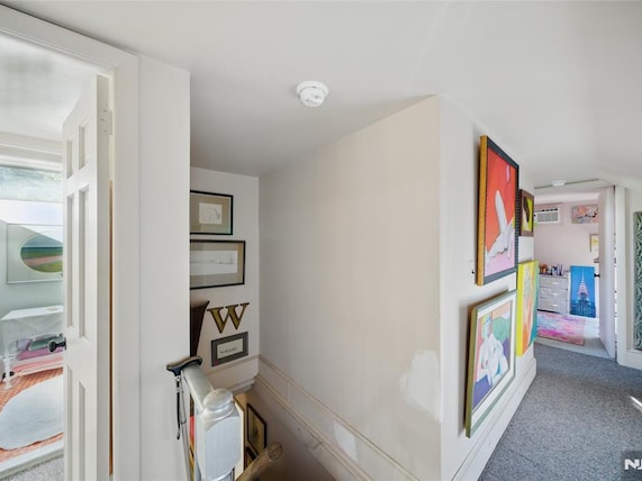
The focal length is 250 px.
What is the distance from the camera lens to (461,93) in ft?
3.61

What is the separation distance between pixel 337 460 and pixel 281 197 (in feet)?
6.67

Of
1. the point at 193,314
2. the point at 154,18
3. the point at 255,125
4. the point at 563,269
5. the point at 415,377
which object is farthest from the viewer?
the point at 563,269

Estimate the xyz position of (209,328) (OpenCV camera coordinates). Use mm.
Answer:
(-1044, 842, 2422)

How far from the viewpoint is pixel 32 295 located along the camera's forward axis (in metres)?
1.69

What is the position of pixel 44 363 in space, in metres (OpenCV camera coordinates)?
(-1.85, 0.83, 1.77)

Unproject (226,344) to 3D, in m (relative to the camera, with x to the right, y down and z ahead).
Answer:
(-0.91, 1.02, 2.49)

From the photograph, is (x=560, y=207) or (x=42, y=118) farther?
(x=560, y=207)

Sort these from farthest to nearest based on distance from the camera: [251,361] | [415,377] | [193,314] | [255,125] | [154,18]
[251,361] → [193,314] → [255,125] → [415,377] → [154,18]

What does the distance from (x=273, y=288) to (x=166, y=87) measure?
1829 mm

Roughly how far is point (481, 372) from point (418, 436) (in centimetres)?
50

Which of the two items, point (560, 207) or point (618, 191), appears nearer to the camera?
point (618, 191)

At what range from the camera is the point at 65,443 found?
49.5 inches

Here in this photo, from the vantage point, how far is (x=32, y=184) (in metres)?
1.67

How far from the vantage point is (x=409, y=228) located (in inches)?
48.8

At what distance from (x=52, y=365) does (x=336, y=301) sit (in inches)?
77.4

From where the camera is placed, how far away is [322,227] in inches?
72.0

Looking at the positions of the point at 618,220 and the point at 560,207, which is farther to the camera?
the point at 560,207

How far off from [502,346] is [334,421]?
124cm

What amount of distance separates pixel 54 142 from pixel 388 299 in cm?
227

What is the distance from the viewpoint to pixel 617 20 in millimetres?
659

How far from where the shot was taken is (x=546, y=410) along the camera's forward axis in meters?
1.96

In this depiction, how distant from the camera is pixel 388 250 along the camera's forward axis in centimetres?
135
